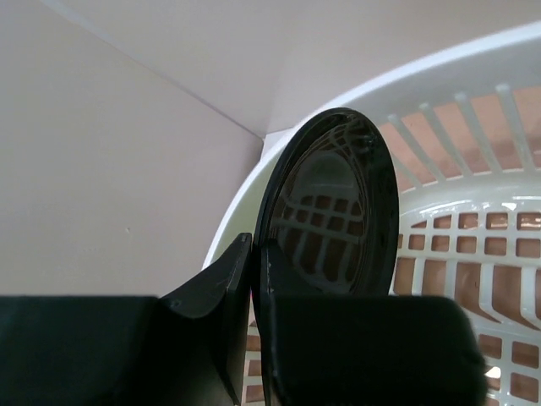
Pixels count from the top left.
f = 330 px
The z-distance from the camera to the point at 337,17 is 30.6 centimeters.
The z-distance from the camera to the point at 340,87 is 40.6 centimeters.
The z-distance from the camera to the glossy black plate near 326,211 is 17.2 centimeters.
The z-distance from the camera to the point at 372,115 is 23.6 centimeters.
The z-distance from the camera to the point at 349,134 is 17.5 centimeters.
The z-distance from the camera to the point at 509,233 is 27.1 centimeters.
